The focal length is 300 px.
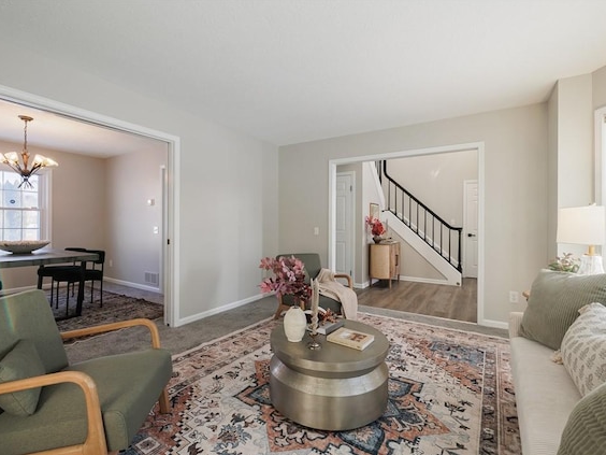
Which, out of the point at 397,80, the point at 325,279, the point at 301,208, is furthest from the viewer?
the point at 301,208

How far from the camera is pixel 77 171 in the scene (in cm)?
582

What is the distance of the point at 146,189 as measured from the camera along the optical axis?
5.55 meters

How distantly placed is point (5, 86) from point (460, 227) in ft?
23.8

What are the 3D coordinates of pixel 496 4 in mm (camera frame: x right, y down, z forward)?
(1175, -1346, 1797)

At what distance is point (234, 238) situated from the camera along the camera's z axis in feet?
14.3

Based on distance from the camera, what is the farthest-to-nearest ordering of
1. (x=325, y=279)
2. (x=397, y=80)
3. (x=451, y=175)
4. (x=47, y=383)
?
(x=451, y=175) > (x=325, y=279) > (x=397, y=80) > (x=47, y=383)

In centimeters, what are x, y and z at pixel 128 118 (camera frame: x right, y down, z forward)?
(-177, -110, 304)

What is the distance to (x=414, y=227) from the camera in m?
6.93

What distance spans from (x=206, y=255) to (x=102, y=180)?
394 cm

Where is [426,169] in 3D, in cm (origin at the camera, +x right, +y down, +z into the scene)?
(293, -138, 708)

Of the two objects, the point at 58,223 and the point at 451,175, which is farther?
the point at 451,175

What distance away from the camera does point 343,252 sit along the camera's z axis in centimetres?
565

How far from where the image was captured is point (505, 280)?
343 centimetres

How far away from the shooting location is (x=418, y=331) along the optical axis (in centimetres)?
325

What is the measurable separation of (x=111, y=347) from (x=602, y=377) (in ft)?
11.4

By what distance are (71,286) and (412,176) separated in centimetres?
738

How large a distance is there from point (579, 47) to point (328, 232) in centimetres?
330

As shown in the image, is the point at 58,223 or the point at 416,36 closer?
the point at 416,36

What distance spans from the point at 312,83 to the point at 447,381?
2.76m

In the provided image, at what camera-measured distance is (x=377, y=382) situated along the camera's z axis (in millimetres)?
1744

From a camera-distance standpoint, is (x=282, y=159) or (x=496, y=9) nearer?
(x=496, y=9)

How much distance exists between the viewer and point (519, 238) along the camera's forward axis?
335 cm
